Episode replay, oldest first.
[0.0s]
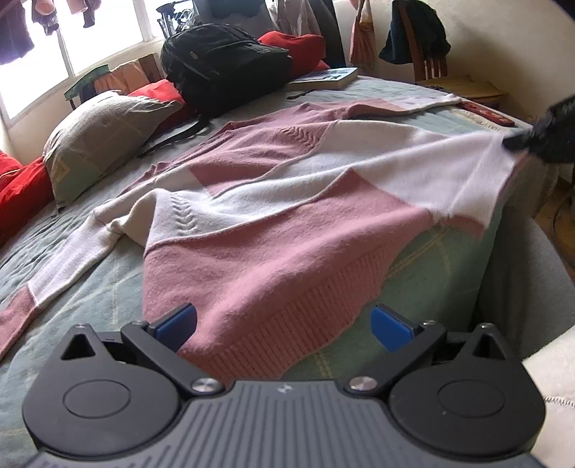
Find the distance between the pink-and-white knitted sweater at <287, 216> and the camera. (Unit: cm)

26.7

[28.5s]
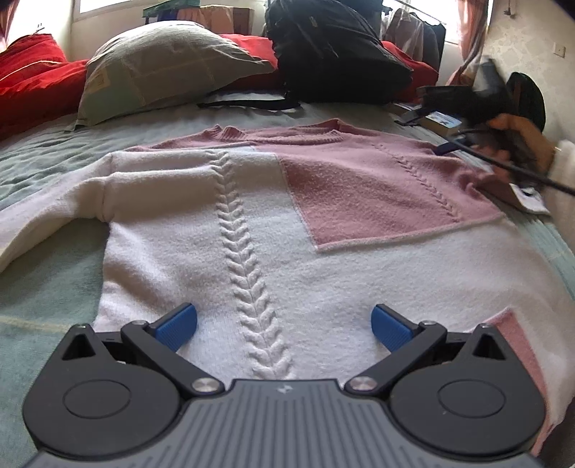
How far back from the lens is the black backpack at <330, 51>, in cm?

44.9

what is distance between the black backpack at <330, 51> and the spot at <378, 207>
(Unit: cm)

42.8

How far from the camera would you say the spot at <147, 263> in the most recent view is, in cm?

16.0

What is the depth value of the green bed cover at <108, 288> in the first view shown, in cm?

25.1

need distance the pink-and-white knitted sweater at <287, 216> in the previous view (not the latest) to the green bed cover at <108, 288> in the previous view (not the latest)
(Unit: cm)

21.7

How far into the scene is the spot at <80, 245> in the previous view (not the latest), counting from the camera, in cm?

32.7

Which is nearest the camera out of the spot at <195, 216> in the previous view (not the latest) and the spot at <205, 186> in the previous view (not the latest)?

spot at <195, 216> in the previous view (not the latest)

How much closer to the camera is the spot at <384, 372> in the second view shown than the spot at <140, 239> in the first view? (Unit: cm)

23.2

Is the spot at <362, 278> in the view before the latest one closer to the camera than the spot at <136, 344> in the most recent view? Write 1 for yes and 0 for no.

0

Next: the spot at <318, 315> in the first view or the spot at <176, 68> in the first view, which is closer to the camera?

spot at <318, 315> in the first view

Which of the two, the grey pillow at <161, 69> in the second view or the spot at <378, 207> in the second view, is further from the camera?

grey pillow at <161, 69> in the second view

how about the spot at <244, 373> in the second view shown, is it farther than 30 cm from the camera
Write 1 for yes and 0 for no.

0

